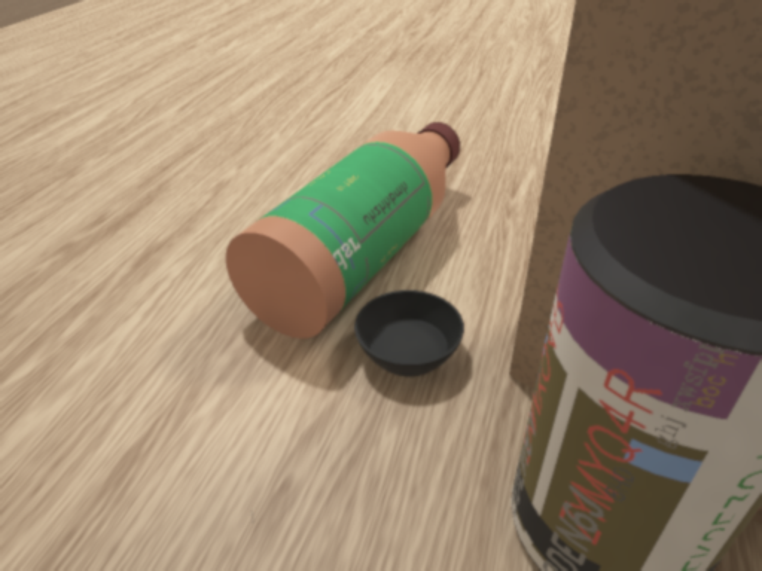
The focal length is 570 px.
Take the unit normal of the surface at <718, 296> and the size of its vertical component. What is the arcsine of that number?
approximately 90°
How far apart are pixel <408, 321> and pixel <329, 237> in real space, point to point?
approximately 60 millimetres
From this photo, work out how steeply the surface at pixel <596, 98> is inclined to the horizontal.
approximately 90°
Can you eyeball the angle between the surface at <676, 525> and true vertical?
approximately 0°
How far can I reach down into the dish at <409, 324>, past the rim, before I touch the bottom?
approximately 13 millimetres
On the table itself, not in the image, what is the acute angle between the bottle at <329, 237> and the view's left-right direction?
approximately 60°
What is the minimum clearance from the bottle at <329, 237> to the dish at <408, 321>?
approximately 7 millimetres
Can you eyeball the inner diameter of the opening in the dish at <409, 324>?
approximately 48 millimetres
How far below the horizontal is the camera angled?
approximately 39°
